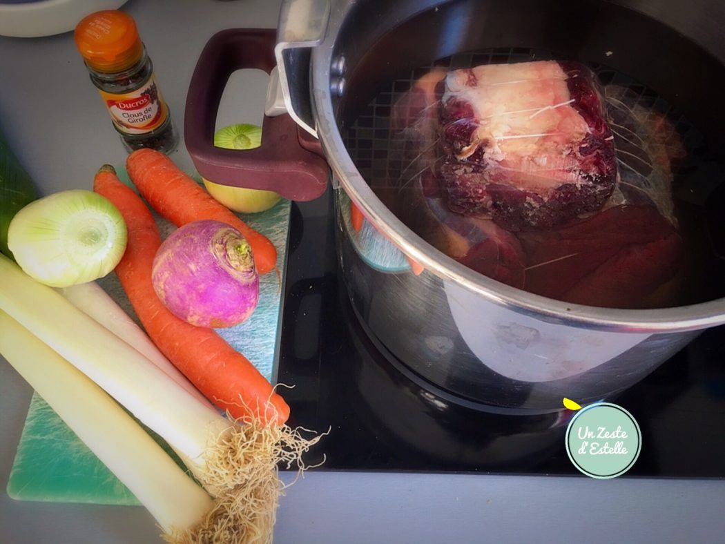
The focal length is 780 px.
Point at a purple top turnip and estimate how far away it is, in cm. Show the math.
Position in the image: (206, 275)
Edges: (172, 232), (244, 319)
Apparent span = sqrt((244 - 172)^2 + (319 - 232)^2) = 113 px
Physical span ≈ 6.5 cm
Distance from the camera = focal length * physical span / apparent span = 780 * 6.5 / 113 = 44.9 cm
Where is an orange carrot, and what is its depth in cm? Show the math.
Position in the image: (176, 332)
Edges: (93, 180), (280, 424)
Apparent span = sqrt((280 - 93)^2 + (424 - 180)^2) = 307 px
Physical span ≈ 18.5 cm
Distance from the camera = focal length * physical span / apparent span = 780 * 18.5 / 307 = 47.0 cm
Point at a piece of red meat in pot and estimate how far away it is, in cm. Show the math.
Position in the image: (525, 143)
Edges: (440, 116), (615, 171)
Apparent span = sqrt((615 - 440)^2 + (171 - 116)^2) = 183 px
Physical span ≈ 10.3 cm
Distance from the camera = focal length * physical span / apparent span = 780 * 10.3 / 183 = 43.9 cm
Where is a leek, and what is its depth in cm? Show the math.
Position in the image: (124, 329)
Edges: (70, 286), (211, 404)
Apparent span = sqrt((211 - 70)^2 + (404 - 286)^2) = 184 px
Physical span ≈ 11.1 cm
Distance from the camera = focal length * physical span / apparent span = 780 * 11.1 / 184 = 47.1 cm
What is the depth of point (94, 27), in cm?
46.0
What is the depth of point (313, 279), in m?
0.506
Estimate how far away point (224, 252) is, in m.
0.446
